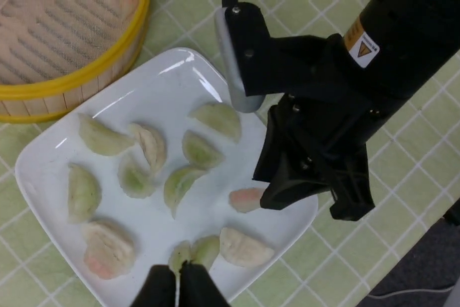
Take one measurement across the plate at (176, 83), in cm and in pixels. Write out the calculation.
Actual size ≈ 23.6 cm
Opposite edges: (94, 96), (238, 293)
Apparent size = √((238 - 94)² + (293 - 96)²) = 244 px
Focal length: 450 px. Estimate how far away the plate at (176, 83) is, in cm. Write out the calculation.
Depth = focal length × actual size / apparent size = 450 × 23.6 / 244 = 43.5 cm
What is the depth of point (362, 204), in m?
0.29
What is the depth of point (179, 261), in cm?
42.0
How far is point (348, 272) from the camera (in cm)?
46.0
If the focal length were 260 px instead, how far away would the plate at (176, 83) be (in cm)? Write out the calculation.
Depth = focal length × actual size / apparent size = 260 × 23.6 / 244 = 25.1 cm
